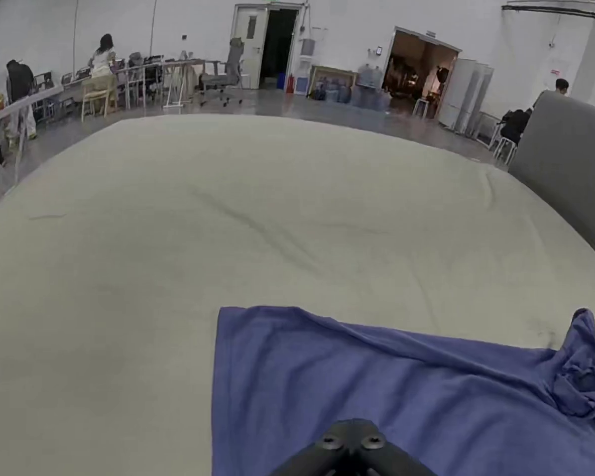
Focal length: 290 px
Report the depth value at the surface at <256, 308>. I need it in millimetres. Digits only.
340
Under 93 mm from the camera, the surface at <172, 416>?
no
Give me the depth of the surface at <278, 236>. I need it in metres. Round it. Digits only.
0.48
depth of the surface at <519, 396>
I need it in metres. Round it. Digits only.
0.23
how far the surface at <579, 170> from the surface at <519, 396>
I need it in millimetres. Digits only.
1062
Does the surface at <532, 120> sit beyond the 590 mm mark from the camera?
yes
